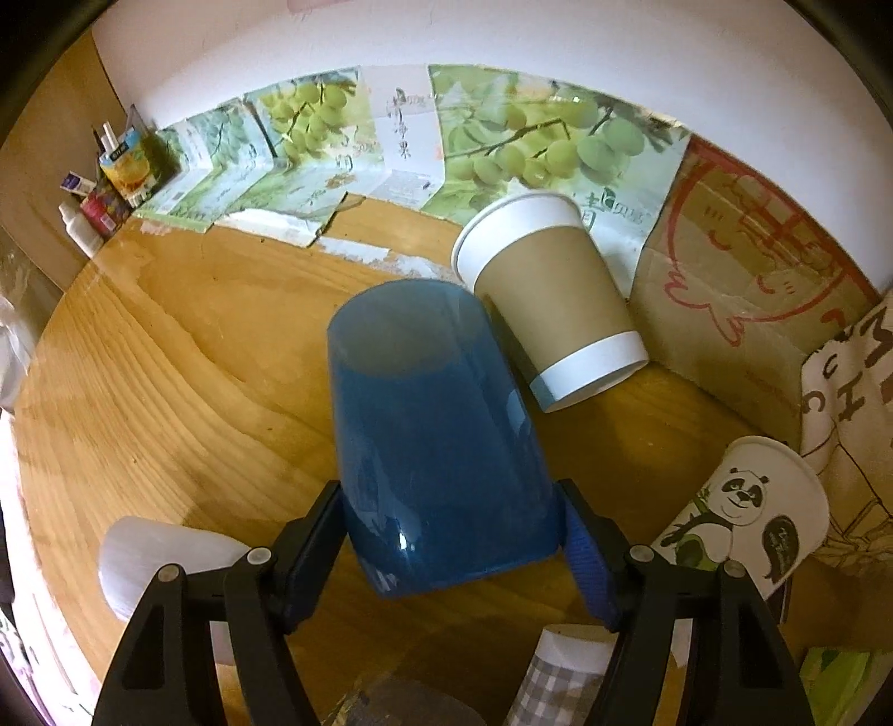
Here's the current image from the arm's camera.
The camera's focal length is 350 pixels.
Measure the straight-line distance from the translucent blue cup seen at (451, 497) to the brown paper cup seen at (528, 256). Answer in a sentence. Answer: The 3D distance between the translucent blue cup seen at (451, 497) and the brown paper cup seen at (528, 256) comes to 9.2 centimetres.
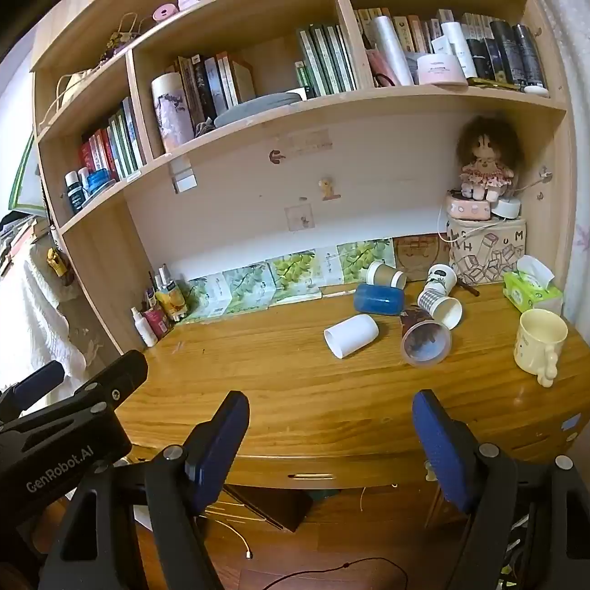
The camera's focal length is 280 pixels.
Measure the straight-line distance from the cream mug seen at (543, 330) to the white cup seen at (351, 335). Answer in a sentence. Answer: The 3D distance between the cream mug seen at (543, 330) and the white cup seen at (351, 335) comes to 36.2 centimetres.
